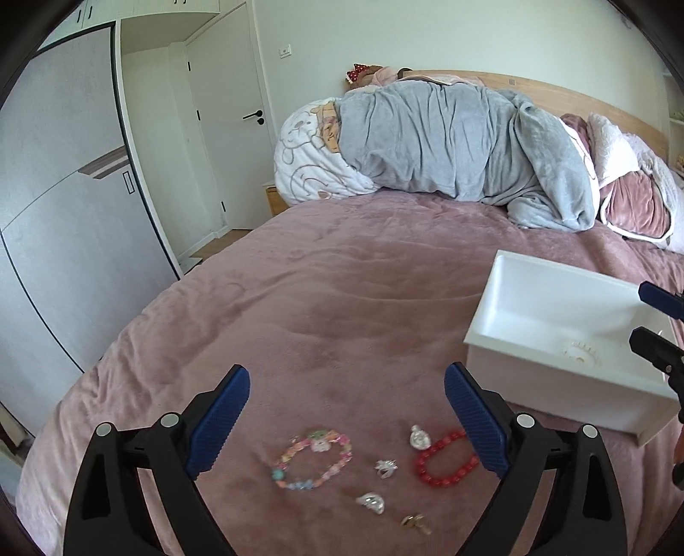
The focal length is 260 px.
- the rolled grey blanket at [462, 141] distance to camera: 634 mm
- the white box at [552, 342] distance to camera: 284 mm
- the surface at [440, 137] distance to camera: 653 mm
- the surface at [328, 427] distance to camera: 258 mm
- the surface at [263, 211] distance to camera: 2050 mm
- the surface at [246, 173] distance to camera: 1867 mm
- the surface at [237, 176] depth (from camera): 1926 mm
